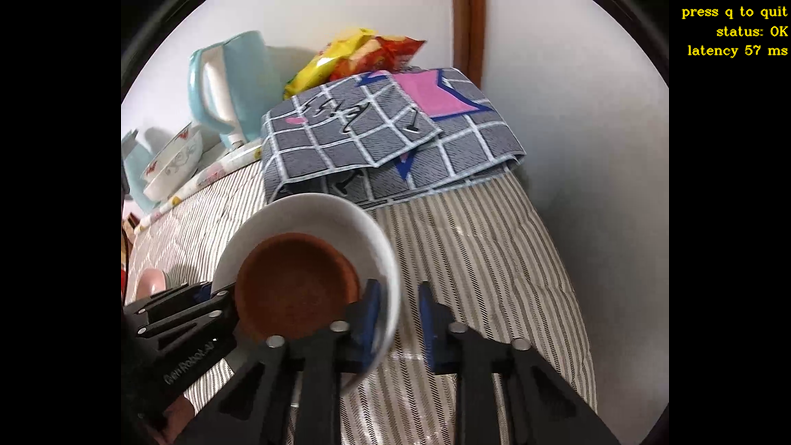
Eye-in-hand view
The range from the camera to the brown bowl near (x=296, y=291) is 0.110 m.
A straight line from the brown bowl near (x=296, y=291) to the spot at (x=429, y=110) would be 0.203 m long.
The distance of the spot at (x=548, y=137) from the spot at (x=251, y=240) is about 0.383 m.
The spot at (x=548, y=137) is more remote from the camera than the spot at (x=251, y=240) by 0.121 m.
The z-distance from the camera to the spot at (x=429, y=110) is 0.191 m.
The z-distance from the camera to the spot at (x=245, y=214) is 0.198 m.
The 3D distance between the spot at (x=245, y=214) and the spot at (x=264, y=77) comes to 0.219 m.
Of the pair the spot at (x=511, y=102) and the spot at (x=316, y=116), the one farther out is the spot at (x=511, y=102).
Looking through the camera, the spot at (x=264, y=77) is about 0.206 m away.
